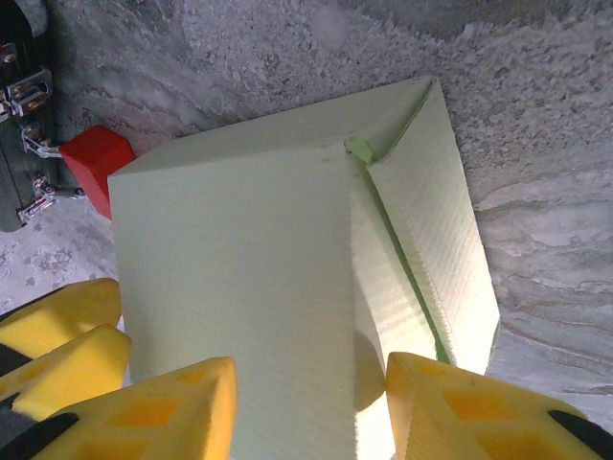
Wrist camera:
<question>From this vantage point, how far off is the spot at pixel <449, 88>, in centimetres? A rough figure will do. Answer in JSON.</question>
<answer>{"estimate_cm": 10}</answer>
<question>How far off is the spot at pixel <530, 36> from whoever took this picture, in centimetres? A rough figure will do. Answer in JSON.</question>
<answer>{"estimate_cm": 8}</answer>
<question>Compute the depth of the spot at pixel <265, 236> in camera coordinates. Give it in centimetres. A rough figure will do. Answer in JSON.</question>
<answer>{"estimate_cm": 10}</answer>
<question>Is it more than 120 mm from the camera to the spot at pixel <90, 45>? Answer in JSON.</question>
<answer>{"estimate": true}</answer>
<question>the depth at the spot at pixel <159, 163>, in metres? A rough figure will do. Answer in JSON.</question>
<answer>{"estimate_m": 0.14}</answer>
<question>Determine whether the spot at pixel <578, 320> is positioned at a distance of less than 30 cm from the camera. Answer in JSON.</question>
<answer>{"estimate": true}</answer>
